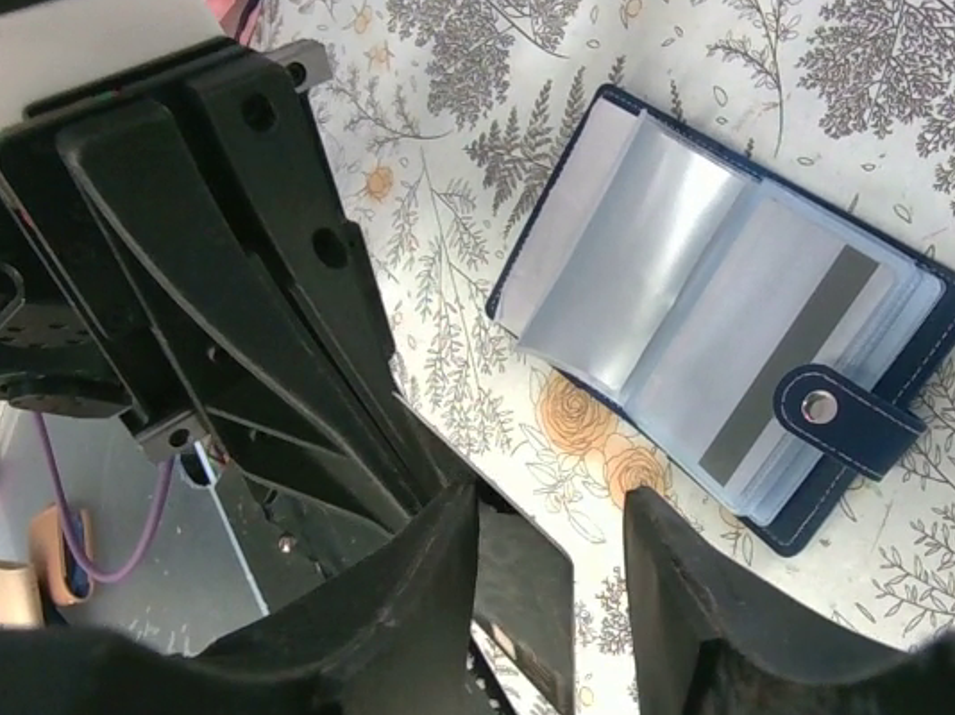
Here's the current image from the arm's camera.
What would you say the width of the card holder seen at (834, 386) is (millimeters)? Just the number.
96
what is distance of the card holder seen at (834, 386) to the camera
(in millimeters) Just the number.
217
